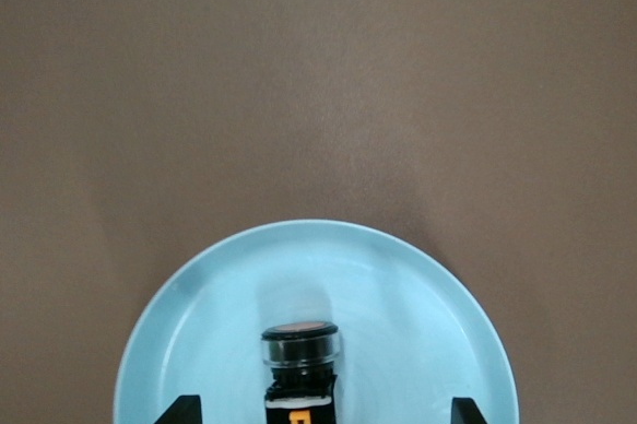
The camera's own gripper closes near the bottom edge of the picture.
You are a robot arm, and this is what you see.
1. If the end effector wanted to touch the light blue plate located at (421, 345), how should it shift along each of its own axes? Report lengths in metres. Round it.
0.04 m right; 0.02 m up; 0.04 m forward
